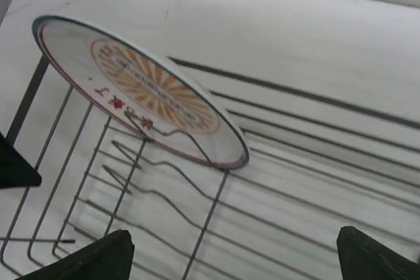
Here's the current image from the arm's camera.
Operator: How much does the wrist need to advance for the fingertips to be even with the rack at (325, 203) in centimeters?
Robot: About 14.5 cm along the axis.
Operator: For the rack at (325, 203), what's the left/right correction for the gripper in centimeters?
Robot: It comes to 8.0 cm to the right.
